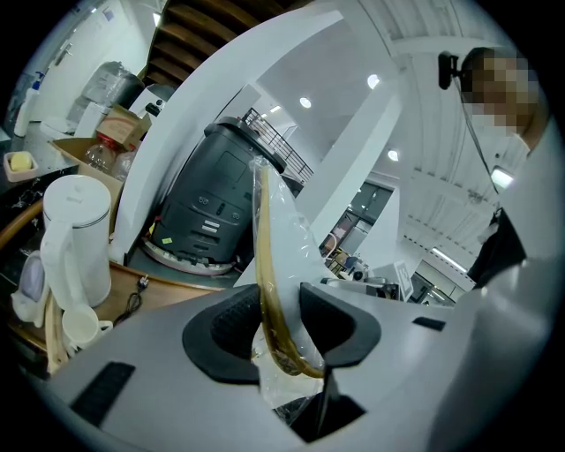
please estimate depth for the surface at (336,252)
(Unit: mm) Roughly 4719 mm.
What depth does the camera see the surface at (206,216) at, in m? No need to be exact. Its depth is about 0.74 m.
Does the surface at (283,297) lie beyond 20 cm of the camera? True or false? False.
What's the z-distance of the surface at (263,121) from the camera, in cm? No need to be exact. It's 459 cm away.
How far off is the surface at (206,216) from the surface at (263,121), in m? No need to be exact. Around 5.59 m, point to point.
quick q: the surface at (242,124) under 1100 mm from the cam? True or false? True.
